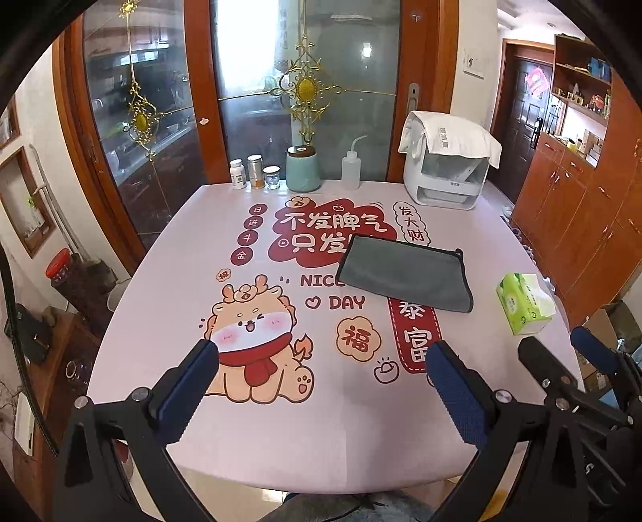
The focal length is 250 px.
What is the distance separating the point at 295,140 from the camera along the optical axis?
772 millimetres

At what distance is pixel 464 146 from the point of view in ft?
1.786

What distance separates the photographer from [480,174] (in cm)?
62.0

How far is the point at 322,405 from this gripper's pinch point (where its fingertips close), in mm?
274

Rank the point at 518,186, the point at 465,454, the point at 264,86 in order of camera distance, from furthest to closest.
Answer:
the point at 518,186 → the point at 264,86 → the point at 465,454

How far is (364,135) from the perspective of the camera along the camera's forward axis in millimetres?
755

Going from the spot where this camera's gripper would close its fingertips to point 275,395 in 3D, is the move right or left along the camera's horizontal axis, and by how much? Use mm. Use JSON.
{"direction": "left", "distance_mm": 69}

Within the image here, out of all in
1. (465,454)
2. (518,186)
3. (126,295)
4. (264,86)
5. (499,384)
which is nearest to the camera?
(465,454)

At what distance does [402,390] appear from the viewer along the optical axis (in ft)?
1.165

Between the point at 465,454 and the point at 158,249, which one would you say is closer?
the point at 465,454

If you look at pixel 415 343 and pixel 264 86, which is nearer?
pixel 415 343

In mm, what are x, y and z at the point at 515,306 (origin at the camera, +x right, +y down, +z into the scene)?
(422, 74, 403)

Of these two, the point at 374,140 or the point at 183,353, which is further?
the point at 374,140

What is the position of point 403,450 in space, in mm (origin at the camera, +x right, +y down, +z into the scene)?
(127, 269, 286)

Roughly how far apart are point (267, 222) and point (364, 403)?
51.7cm

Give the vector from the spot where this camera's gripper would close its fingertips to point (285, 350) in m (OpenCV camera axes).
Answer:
(-0.058, 0.101, 0.280)

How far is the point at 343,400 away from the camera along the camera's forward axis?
0.350 m

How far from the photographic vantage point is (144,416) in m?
0.053

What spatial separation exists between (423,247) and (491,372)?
0.348m

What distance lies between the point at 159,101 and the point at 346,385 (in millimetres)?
1095

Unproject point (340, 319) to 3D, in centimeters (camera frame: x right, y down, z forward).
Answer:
(4.0, 8.8, 45.4)

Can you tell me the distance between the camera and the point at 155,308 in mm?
462

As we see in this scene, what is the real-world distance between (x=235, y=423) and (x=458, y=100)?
1.046 meters

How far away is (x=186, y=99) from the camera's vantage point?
2.126 ft

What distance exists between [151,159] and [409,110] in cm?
104.6

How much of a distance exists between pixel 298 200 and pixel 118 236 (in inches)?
43.70

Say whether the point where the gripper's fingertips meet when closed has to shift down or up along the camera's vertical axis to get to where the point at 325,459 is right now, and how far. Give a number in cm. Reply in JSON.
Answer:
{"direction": "down", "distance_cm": 23.8}
